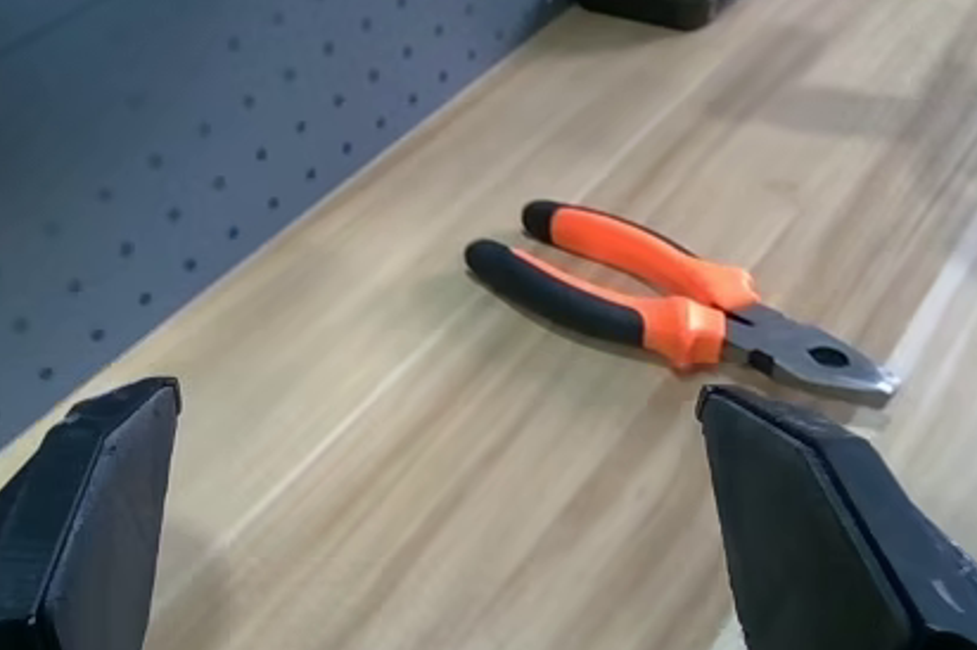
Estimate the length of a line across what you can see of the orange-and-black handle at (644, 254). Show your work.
Real span ≈ 9.9 cm
Endpoints: (525, 206), (760, 301)
Apparent span = √((760 − 525)² + (301 − 206)²) = 253 px
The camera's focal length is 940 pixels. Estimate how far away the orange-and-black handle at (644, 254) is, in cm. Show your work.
Distance = focal length × real span / apparent span = 940 × 9.9 / 253 = 36.8 cm
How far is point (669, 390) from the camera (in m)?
0.313
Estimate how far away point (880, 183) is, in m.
0.375
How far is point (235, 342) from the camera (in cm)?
36.0
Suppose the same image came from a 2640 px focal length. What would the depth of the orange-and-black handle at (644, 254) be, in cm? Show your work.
Distance = focal length × real span / apparent span = 2640 × 9.9 / 253 = 103.3 cm
